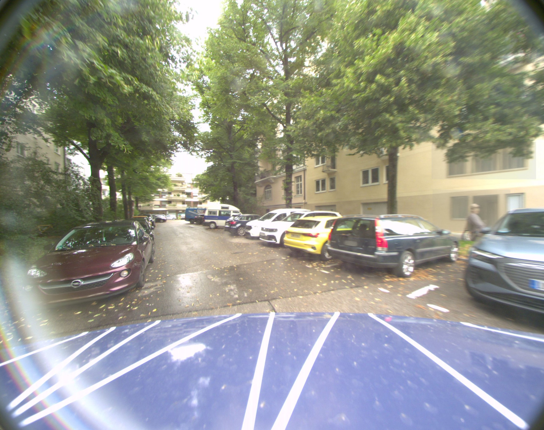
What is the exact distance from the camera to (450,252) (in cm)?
545

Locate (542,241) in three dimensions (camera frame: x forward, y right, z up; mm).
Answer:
(3619, 5098, -468)

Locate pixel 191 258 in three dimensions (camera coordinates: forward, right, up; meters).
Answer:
(7.43, -3.16, -1.61)

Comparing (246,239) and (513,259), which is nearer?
(513,259)

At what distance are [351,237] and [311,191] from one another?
17.0 metres

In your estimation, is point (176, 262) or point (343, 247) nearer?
point (343, 247)

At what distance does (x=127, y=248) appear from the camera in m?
4.34

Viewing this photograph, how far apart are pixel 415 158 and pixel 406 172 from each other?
972mm

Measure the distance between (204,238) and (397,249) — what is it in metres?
10.9

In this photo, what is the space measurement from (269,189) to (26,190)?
25.7 m

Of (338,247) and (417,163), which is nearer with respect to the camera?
(338,247)

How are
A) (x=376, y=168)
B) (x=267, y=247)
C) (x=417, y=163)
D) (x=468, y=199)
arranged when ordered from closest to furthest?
1. (x=267, y=247)
2. (x=468, y=199)
3. (x=417, y=163)
4. (x=376, y=168)

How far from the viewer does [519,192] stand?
9065mm

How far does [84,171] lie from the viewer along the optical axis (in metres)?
37.3

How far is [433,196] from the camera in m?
11.9

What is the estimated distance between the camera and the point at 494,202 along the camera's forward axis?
32.1 ft

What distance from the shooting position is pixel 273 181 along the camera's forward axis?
91.4 feet

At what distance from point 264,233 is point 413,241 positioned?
5.53 metres

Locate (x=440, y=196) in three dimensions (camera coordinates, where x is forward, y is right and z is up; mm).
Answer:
(11589, 10147, 1250)

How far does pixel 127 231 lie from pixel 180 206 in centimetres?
5560

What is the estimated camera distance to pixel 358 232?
442cm

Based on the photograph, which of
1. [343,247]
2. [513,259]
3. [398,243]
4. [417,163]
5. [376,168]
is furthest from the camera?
[376,168]

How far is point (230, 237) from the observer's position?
12345mm
